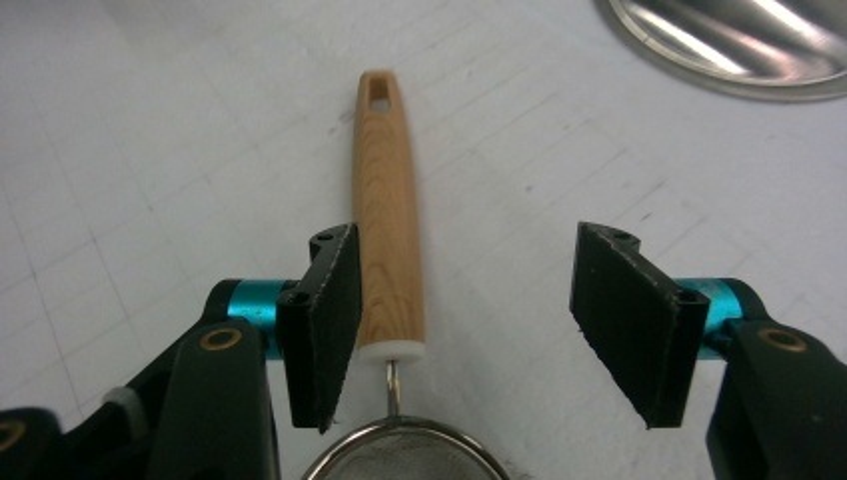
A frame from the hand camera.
Question: open gripper how much for the handle at pixel x=384, y=171 in centimeters?
Answer: ~2.2 cm.

Question: What's the range from the camera to the handle at pixel x=384, y=171 in centimeters?
Answer: ~16.3 cm.

